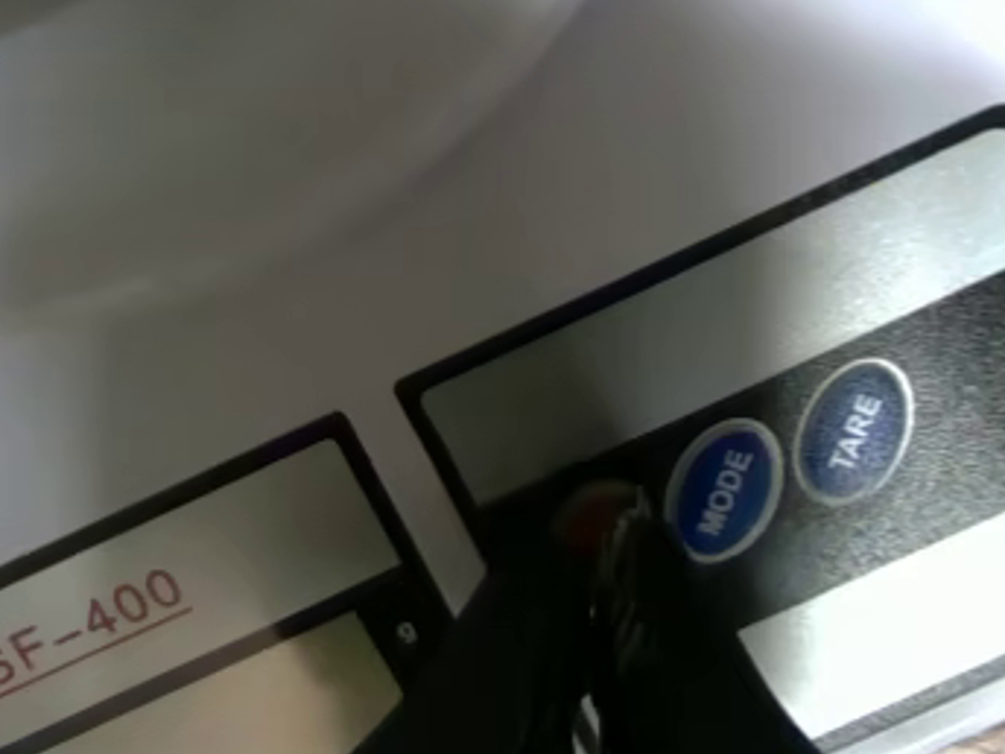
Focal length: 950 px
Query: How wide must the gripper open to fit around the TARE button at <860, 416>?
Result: Around 1.1 cm, I'd say.
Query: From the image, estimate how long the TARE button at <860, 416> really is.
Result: I'd guess 1.6 cm.
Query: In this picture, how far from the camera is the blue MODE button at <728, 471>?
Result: Roughly 9.6 cm from the viewpoint.
